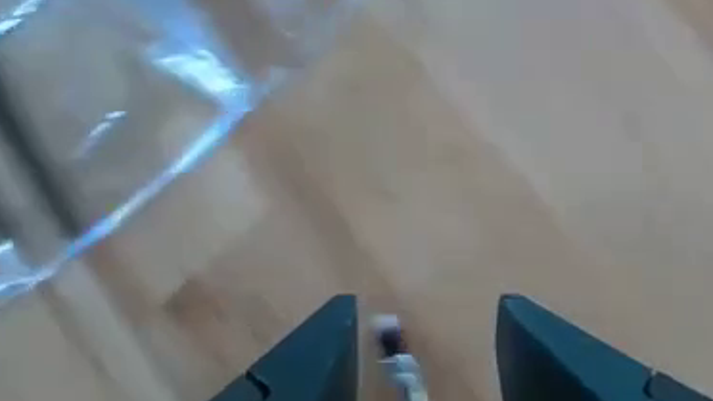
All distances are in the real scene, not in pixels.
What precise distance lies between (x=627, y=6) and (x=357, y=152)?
6.2cm

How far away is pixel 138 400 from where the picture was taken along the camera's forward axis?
140mm

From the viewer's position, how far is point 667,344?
0.376 feet

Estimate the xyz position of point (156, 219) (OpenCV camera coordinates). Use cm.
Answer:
(-4.6, 0.4, 14.3)

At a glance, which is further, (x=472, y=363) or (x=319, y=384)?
(x=472, y=363)

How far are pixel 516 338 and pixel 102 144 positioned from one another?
0.349 feet

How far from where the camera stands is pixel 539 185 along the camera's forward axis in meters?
0.124

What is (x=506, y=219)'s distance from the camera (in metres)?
0.124

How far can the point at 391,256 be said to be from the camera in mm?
129

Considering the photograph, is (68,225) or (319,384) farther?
(68,225)

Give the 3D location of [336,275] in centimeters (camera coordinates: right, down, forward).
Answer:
(-0.4, 1.6, 13.2)

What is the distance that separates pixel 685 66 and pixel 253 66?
90 millimetres

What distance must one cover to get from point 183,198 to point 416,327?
0.060 m

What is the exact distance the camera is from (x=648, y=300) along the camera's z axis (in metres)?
0.116

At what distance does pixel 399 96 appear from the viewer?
0.434 feet

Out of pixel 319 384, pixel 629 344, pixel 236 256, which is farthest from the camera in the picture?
pixel 236 256

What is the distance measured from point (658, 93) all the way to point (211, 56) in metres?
0.096

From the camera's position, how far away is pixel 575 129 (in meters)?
0.123

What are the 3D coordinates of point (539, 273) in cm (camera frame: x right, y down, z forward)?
(3.6, 1.4, 12.2)

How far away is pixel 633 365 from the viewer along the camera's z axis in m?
0.077

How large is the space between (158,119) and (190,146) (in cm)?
1.1

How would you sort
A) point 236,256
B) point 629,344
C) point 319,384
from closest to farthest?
point 319,384 < point 629,344 < point 236,256

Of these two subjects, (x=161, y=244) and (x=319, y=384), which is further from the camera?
(x=161, y=244)
